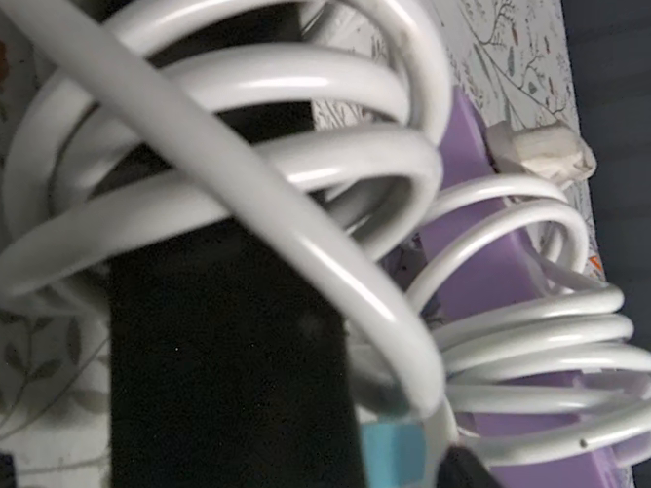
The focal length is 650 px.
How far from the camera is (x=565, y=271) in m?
0.254

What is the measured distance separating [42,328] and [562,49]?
0.640m

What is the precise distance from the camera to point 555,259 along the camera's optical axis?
0.265 metres

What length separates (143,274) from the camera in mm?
83

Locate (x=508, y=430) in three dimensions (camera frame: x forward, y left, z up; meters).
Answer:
(0.225, -0.053, -0.050)

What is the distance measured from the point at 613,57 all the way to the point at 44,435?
28.66 inches

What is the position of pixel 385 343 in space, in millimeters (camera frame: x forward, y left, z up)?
(85, -6, -11)

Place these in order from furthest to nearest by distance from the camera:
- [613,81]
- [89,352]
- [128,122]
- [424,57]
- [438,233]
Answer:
[613,81] → [438,233] → [89,352] → [424,57] → [128,122]

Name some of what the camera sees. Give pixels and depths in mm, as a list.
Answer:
- black power strip (220, 357): 83 mm

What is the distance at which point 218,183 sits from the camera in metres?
0.072

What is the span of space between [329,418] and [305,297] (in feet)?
0.043

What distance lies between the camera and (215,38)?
0.285 ft

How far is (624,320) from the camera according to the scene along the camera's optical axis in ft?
0.755

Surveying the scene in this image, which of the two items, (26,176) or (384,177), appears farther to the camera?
(384,177)

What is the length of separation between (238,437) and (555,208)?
0.614ft

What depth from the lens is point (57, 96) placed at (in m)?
0.077

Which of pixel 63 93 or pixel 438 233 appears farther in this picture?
pixel 438 233

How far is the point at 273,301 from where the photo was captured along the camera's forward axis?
0.084 meters
